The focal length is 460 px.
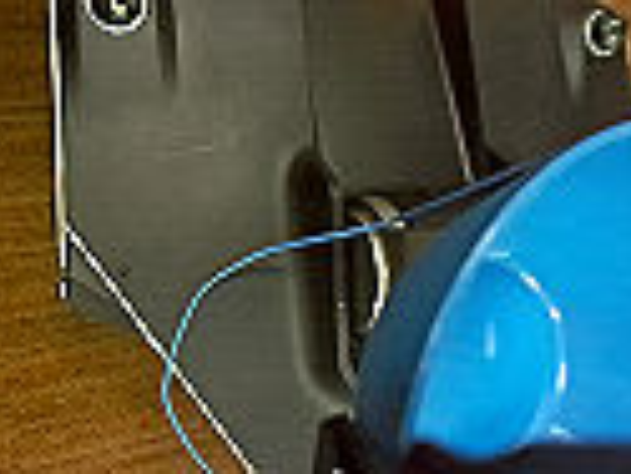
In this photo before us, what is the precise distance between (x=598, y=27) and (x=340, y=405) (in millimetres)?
535

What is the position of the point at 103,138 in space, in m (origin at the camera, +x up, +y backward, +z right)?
(0.085, -0.377, -0.181)

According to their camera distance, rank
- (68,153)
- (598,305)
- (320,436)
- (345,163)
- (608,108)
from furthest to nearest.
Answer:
1. (608,108)
2. (345,163)
3. (68,153)
4. (598,305)
5. (320,436)

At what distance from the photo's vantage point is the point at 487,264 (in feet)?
0.583

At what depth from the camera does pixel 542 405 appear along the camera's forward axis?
0.189 meters

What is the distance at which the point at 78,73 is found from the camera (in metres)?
0.376

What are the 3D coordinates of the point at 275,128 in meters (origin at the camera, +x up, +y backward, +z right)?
(0.101, -0.424, -0.038)

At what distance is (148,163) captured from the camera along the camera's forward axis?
0.385 metres

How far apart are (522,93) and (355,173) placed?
0.221m

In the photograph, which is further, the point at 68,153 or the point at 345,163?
the point at 345,163

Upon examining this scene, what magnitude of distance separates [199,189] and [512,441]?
0.300 m

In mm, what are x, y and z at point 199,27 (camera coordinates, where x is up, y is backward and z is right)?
(196, -420, -109)

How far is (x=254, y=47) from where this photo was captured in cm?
43.3

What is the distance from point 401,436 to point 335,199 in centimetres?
29.1

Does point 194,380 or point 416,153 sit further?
point 416,153

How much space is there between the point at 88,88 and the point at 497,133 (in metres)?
0.417

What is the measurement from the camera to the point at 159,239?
0.376 m

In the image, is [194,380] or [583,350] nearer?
[583,350]

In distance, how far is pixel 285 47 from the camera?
1.447 feet

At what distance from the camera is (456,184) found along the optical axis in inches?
20.38

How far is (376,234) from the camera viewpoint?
0.347 m

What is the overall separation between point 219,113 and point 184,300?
172mm

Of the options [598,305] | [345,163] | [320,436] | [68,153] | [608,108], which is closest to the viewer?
[320,436]
